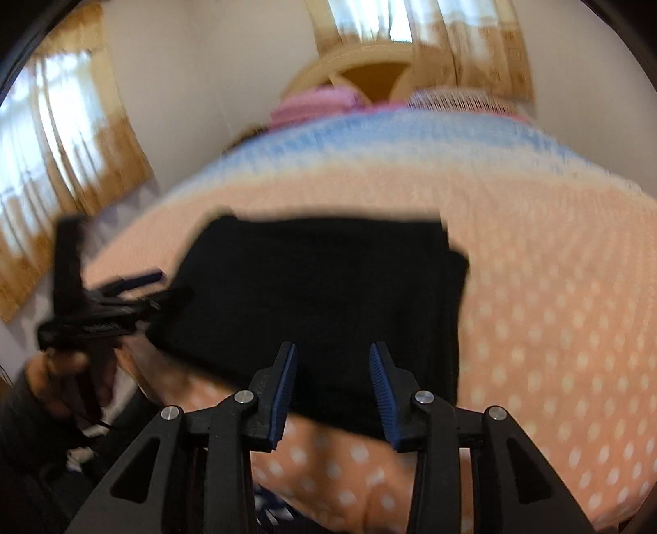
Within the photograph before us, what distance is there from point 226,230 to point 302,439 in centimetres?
20.0

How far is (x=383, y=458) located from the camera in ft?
0.370

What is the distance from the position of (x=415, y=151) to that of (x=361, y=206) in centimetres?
28.4

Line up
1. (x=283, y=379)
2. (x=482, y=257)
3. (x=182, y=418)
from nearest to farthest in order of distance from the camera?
(x=182, y=418) → (x=283, y=379) → (x=482, y=257)

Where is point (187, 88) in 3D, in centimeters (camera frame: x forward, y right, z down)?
(143.3, -125.0, -168.7)

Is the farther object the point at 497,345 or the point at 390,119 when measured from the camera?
the point at 390,119

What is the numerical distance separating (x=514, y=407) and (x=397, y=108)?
1.543 m

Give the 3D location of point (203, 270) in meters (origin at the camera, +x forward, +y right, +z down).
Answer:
(0.208, -0.116, -0.011)

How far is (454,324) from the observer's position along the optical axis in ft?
0.450

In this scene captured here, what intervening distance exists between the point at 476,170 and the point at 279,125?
149.4cm

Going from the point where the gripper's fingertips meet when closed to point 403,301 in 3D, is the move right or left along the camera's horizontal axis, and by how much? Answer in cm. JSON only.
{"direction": "right", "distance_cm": 4.1}

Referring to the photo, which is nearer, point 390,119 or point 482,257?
point 482,257

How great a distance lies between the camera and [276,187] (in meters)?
0.470

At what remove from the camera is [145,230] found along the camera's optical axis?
1.885ft

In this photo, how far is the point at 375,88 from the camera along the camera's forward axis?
1.385 meters

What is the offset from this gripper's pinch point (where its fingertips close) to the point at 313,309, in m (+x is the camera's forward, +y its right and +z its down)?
(0.026, -0.012, -0.020)

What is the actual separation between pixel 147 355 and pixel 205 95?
8.131ft

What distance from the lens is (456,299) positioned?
14.7cm

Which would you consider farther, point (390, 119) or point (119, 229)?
point (119, 229)

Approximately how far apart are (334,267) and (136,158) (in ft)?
6.271

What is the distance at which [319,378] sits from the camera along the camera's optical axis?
5.12 inches

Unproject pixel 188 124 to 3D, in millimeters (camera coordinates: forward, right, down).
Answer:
(1581, -1217, -1350)

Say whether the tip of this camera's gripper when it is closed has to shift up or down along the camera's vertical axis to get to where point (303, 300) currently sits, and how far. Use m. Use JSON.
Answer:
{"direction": "up", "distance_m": 0.025}

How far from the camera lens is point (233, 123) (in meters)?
1.950

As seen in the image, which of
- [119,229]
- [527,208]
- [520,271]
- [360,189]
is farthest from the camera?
[119,229]

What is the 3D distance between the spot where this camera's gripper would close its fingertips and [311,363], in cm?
1.6

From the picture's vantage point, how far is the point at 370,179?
377 millimetres
